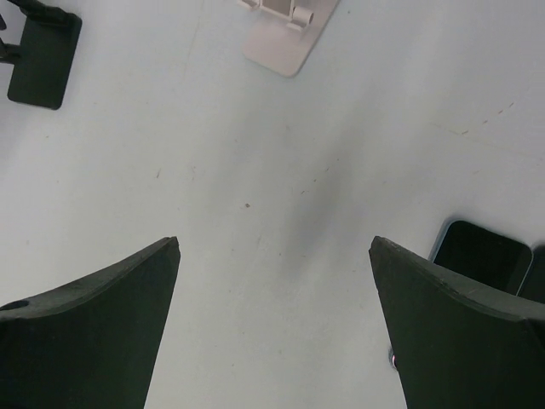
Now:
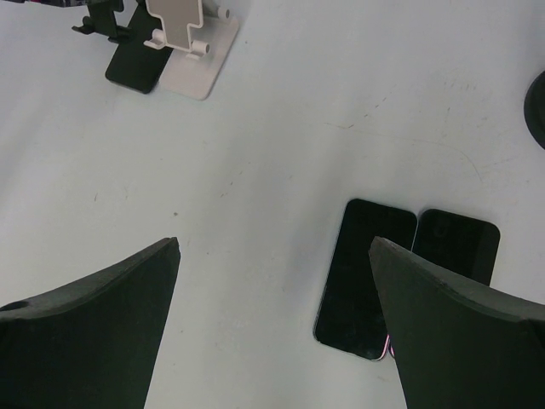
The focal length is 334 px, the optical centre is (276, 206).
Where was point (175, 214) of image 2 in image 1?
[247, 206]
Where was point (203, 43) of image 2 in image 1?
[308, 12]
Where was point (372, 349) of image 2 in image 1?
hidden
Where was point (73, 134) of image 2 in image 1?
[137, 98]
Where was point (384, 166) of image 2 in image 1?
[499, 186]
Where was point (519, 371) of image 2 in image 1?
on the gripper
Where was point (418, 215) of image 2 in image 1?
[532, 248]
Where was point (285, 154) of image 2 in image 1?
[382, 155]
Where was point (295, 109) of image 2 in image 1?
[400, 103]
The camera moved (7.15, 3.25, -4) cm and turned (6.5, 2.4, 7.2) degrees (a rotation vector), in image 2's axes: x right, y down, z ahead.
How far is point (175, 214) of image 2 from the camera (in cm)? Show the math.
Same point in image 1: (247, 206)
Lens distortion: small
Without the rotation = (247, 206) rotated by (-6.5, -2.4, -7.2) degrees = (235, 249)
Shift in x = 235 - 175 = 60 px
Pixels from centre = 235 - 276 = -41 px
Depth = (focal length × move right - pixels from centre × move ahead) / shift = (334 × 7.15 - (-41) × (-4)) / 60 = (2388.1 - 164) / 60 = 2224.1 / 60 = 37.1 cm
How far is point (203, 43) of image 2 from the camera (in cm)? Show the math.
Same point in image 1: (308, 12)
Lens distortion: small
Without the rotation = (308, 12) rotated by (-6.5, -2.4, -7.2) degrees = (272, 58)
Shift in x = 272 - 203 = 69 px
Pixels from centre = 272 - 276 = -4 px
Depth = (focal length × move right - pixels from centre × move ahead) / shift = (334 × 7.15 - (-4) × (-4)) / 69 = (2388.1 - 16) / 69 = 2372.1 / 69 = 34.4 cm
